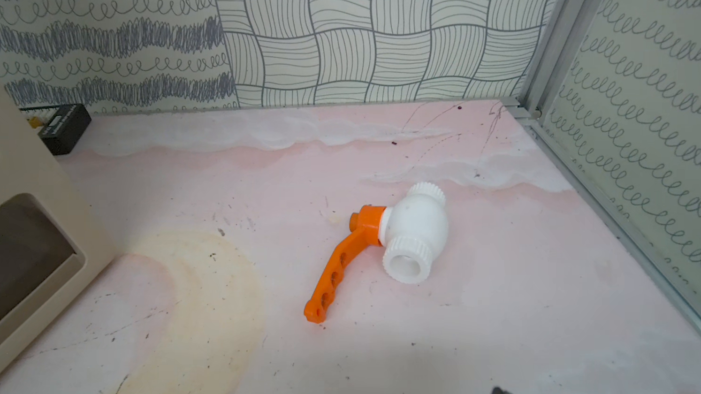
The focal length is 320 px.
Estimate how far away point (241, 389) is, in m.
0.173
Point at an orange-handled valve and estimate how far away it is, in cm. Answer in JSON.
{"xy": [365, 220], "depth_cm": 22.3}
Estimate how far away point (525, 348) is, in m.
0.187
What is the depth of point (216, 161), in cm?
31.1
